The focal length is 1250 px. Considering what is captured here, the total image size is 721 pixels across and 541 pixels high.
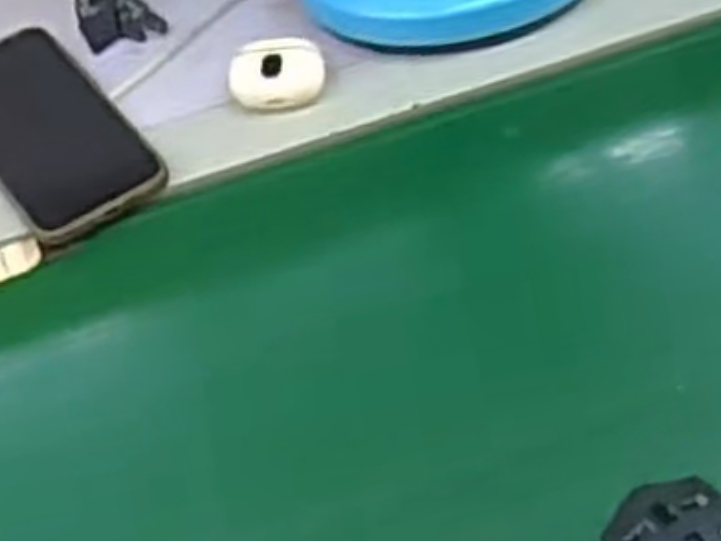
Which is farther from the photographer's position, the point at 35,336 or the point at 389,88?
the point at 35,336

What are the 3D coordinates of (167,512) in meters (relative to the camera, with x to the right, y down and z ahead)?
(-0.115, 0.149, 0.795)

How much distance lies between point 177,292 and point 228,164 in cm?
12.3

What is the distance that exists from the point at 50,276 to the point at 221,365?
0.116 meters

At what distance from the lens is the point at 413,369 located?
0.777 m

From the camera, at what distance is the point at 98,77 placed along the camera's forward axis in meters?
0.764

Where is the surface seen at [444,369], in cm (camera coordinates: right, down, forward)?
(5.3, 6.1, 77.1)

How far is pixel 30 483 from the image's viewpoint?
0.794 metres

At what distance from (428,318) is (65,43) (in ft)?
0.892

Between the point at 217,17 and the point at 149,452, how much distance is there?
270mm

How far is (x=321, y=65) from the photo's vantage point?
2.354 ft

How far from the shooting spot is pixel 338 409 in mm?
786

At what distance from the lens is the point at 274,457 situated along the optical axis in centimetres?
79.2

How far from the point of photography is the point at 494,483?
0.748 metres

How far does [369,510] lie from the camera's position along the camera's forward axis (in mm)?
773

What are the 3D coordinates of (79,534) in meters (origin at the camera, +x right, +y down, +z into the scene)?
(-0.167, 0.160, 0.794)

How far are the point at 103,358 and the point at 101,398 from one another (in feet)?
0.081

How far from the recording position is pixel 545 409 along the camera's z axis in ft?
2.433

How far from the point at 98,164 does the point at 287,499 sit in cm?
23.3
